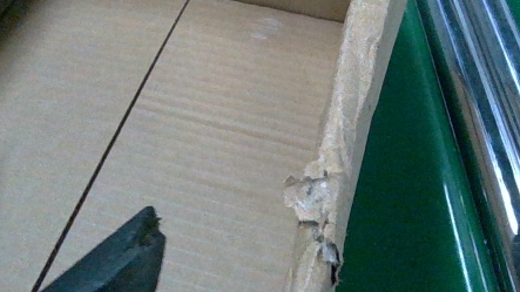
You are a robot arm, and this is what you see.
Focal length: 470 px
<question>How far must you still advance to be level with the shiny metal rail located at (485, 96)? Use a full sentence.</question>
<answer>The along-axis distance from the fingertips to the shiny metal rail located at (485, 96) works out to 9 in.</answer>
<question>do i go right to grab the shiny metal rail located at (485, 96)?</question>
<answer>Yes.</answer>
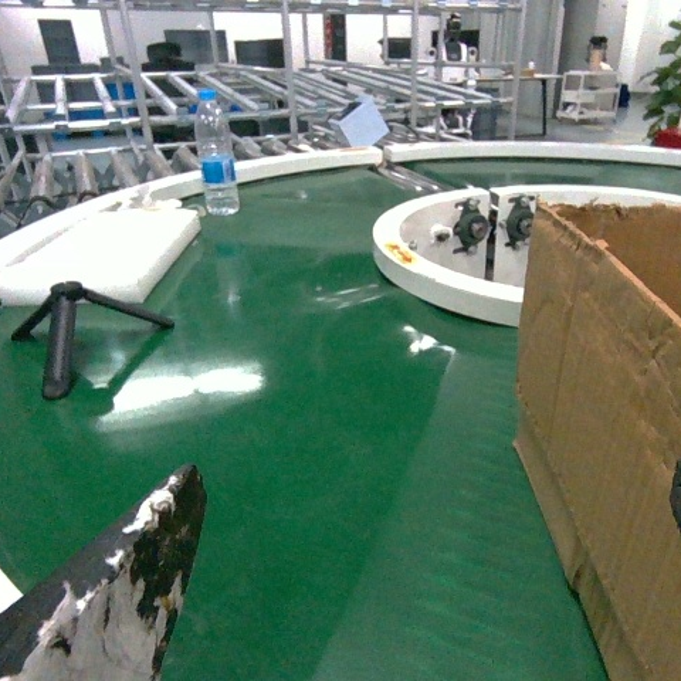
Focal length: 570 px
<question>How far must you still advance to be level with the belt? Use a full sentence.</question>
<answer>The along-axis distance from the fingertips to the belt works out to 13 in.</answer>
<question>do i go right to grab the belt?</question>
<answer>No.</answer>
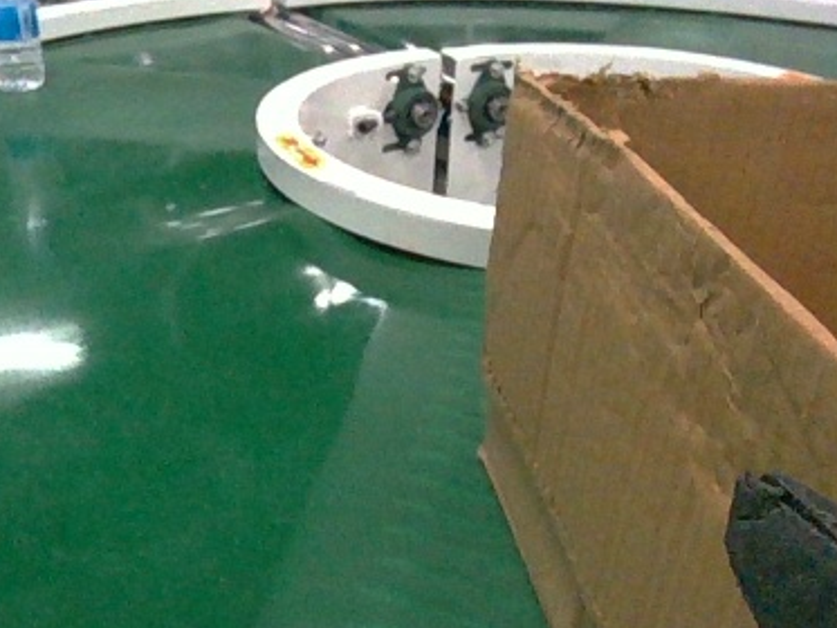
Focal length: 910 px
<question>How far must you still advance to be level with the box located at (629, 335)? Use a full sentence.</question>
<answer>The along-axis distance from the fingertips to the box located at (629, 335) works out to 6 in.</answer>
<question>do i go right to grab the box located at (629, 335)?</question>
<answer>Yes.</answer>
